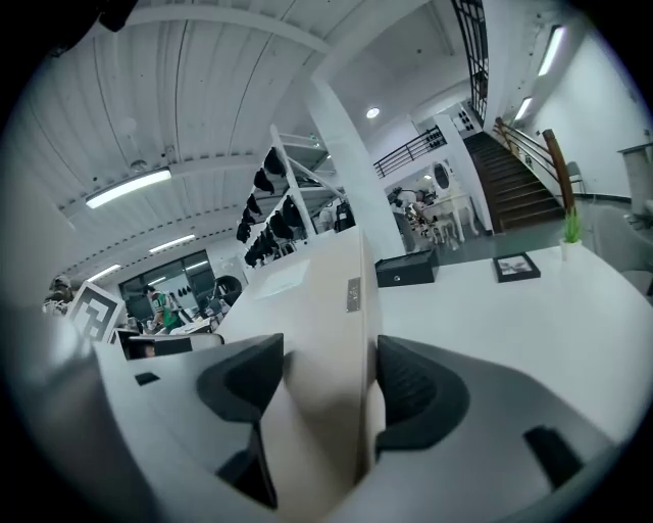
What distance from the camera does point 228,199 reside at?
10.129 ft

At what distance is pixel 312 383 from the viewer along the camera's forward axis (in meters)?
0.07

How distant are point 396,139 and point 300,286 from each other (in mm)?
7152

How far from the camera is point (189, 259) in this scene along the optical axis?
375.7 cm

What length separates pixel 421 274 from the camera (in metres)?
0.46

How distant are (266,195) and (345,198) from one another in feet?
3.40

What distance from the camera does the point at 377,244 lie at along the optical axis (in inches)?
47.41

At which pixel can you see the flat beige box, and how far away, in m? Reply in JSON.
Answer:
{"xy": [321, 337], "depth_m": 0.095}

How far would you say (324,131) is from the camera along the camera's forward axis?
1.13 meters

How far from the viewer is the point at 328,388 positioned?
67 mm

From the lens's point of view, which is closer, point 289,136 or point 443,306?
point 443,306

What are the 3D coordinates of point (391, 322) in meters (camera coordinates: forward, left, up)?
(0.357, -0.152, -0.151)

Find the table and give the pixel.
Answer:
[510,317]

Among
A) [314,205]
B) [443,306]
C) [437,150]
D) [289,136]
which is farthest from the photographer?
[437,150]

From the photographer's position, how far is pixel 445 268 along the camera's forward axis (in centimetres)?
49.7

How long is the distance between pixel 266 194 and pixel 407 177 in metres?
5.49

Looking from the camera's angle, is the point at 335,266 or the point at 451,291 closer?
the point at 335,266

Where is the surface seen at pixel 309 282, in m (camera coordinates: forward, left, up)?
(0.135, 0.018, -0.018)

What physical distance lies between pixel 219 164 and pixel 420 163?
6098 millimetres
